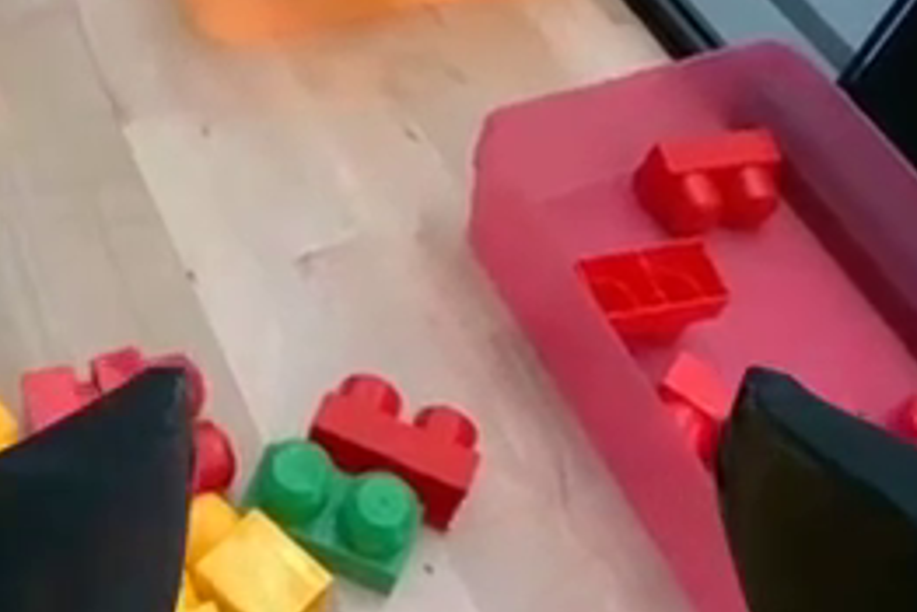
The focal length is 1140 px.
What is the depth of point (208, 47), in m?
0.582
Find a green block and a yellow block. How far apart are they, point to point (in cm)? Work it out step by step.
Green block: at (348, 519), depth: about 40.1 cm
Yellow block: at (264, 578), depth: about 38.5 cm
Difference in the image plane: about 3.3 cm
Depth difference = 40.1 - 38.5 = 1.6 cm
Distance = sqrt(difference in the image plane^2 + depth difference^2) = sqrt(3.3^2 + 1.6^2) = 3.7 cm
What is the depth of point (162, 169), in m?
0.529
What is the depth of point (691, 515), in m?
0.413
